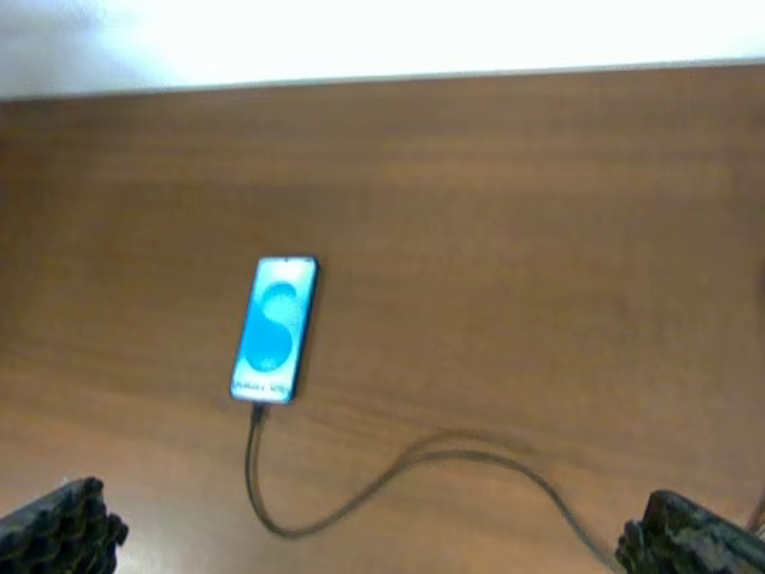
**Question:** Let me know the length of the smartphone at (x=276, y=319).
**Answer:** It comes to about 6 inches.

